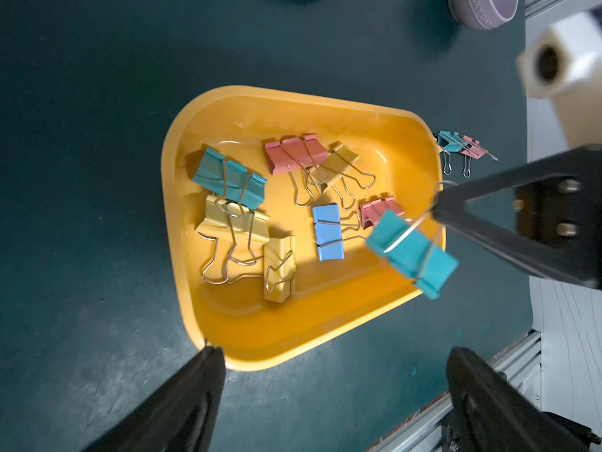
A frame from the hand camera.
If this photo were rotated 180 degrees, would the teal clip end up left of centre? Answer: yes
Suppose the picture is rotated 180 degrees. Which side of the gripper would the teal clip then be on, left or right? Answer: left
